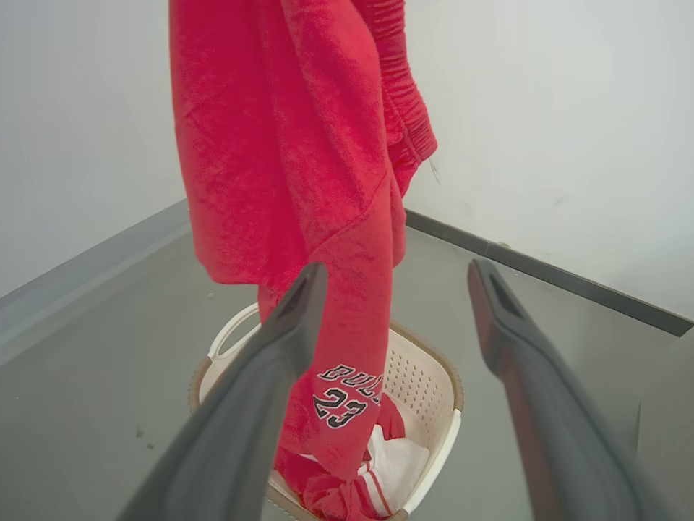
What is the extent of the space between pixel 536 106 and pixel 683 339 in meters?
0.429

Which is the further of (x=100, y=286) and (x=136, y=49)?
(x=100, y=286)

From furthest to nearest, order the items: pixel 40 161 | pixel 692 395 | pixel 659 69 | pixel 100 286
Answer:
pixel 100 286
pixel 40 161
pixel 659 69
pixel 692 395

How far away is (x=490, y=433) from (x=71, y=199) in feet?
2.784

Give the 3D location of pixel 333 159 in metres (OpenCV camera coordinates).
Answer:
(-0.005, -0.039, 0.145)

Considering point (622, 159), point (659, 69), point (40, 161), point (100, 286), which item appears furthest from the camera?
point (100, 286)

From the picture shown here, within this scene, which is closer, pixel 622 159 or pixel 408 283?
pixel 622 159

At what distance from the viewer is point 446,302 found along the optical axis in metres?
0.752

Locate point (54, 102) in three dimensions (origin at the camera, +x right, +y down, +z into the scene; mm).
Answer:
(-484, -261, 646)

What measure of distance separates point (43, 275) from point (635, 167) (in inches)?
42.49

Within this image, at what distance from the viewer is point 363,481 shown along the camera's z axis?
0.357 metres

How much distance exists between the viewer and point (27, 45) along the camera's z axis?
59.4 cm

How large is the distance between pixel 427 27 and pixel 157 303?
0.753 m

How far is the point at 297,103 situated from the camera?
0.140 m

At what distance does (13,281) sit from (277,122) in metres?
0.801

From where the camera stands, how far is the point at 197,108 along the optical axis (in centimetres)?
14.6

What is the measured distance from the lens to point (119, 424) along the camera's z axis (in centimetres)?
58.9

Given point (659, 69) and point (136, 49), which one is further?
point (136, 49)

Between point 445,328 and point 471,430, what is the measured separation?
0.683ft

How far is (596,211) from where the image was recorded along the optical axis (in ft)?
2.058

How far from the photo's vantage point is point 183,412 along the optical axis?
599 mm

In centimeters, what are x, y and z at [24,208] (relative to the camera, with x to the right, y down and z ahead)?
(-55.1, -8.8, 66.0)

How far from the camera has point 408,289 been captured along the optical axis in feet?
2.586
